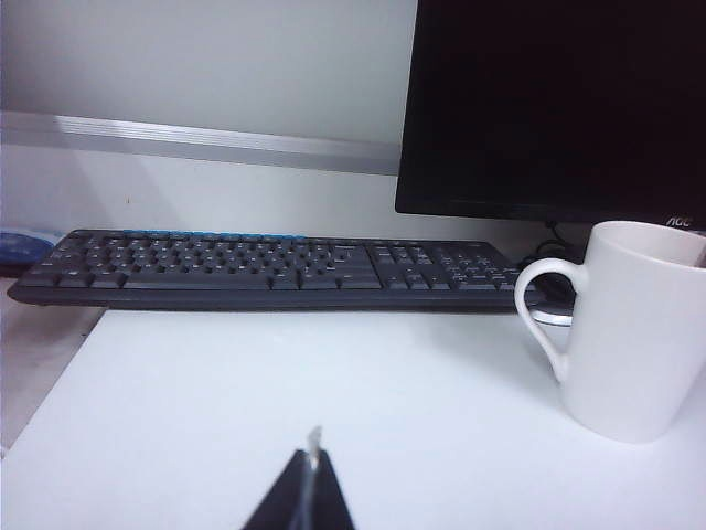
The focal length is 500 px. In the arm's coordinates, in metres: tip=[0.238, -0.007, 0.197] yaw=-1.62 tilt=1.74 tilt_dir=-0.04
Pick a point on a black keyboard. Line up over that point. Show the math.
Black keyboard: pixel (266, 266)
Going straight down, the gripper lands: below the picture
Gap right in the picture: about -0.069 m
Gap up in the picture: about 0.348 m
Picture right, in the arm's axes = (cos(yaw), sin(yaw)) = (cos(-1.62), sin(-1.62)) = (-0.049, -0.999)
Picture up, in the arm's axes = (-sin(yaw), cos(yaw)) = (0.999, -0.049)
Move = gap right * picture right + gap up * picture up = -0.069 * (-0.049, -0.999) + 0.348 * (0.999, -0.049) = (0.351, 0.052) m
Goal = tip + move = (0.238, -0.007) + (0.351, 0.052) = (0.589, 0.045) m
Distance to move = sqrt(0.351^2 + 0.052^2) = 0.355 m
Already lined up (within 0.02 m)? 0.355 >= 0.02, so no
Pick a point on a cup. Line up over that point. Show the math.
Cup: pixel (642, 332)
Going straight down, the gripper lands: below the picture
Gap right in the picture: about 0.173 m
Gap up in the picture: about 0.182 m
Picture right, in the arm's axes = (cos(yaw), sin(yaw)) = (cos(-1.62), sin(-1.62)) = (-0.049, -0.999)
Picture up, in the arm's axes = (-sin(yaw), cos(yaw)) = (0.999, -0.049)
Move = gap right * picture right + gap up * picture up = 0.173 * (-0.049, -0.999) + 0.182 * (0.999, -0.049) = (0.173, -0.182) m
Goal = tip + move = (0.238, -0.007) + (0.173, -0.182) = (0.411, -0.189) m
Distance to move = sqrt(0.173^2 + (-0.182)^2) = 0.251 m
Already lined up (within 0.02 m)? 0.251 >= 0.02, so no
